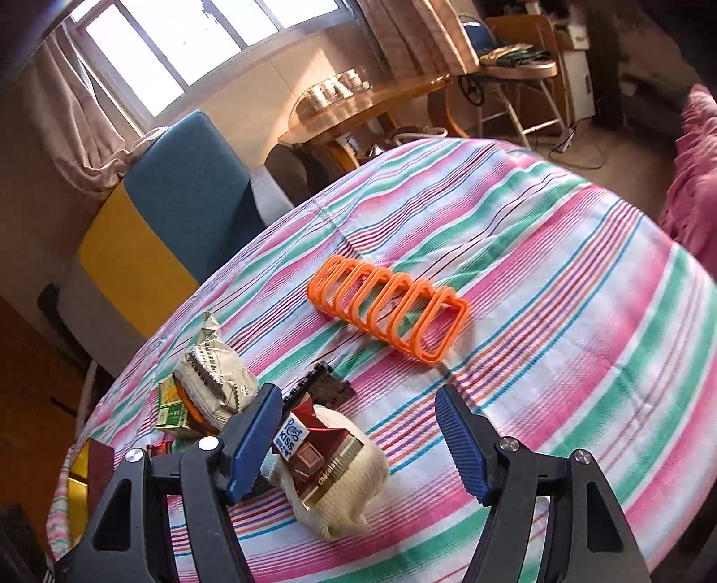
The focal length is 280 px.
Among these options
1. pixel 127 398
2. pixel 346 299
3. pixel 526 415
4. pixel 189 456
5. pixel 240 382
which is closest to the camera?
pixel 189 456

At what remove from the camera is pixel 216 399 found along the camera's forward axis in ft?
0.597

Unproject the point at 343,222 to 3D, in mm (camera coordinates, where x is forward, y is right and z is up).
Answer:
(303, -16, 105)

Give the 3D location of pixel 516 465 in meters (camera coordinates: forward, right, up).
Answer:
(0.061, 0.046, -0.043)

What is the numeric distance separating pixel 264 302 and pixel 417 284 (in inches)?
7.02

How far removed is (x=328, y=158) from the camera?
660 millimetres

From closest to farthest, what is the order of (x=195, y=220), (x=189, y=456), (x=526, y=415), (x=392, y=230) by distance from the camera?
(x=189, y=456)
(x=526, y=415)
(x=392, y=230)
(x=195, y=220)

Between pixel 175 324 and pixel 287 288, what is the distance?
0.827 ft

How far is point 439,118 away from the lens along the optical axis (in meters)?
0.710

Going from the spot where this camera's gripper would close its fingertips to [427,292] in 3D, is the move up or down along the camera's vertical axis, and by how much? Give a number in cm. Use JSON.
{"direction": "up", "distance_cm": 5.2}

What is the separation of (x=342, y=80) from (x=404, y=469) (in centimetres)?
129.7

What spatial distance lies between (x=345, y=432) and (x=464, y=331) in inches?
4.01

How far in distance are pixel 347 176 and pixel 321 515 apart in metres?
0.416

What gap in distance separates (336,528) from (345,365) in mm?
115

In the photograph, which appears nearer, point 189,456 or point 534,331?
point 189,456

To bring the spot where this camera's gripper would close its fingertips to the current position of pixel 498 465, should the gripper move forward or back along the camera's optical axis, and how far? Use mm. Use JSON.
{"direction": "back", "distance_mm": 63}

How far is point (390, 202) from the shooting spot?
0.944 feet

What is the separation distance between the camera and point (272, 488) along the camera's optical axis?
162 mm

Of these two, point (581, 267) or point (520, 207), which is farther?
point (520, 207)

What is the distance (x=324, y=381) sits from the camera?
16.6cm

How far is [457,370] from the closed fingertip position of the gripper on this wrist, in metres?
0.066

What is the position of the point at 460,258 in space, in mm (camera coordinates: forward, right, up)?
(201, 79, 44)

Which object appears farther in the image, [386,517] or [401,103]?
[401,103]

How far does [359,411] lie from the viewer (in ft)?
0.563

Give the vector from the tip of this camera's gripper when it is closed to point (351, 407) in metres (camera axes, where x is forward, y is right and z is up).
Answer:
(0.047, -0.005, -0.025)

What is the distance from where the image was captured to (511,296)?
6.49 inches

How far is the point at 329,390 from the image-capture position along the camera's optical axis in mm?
168
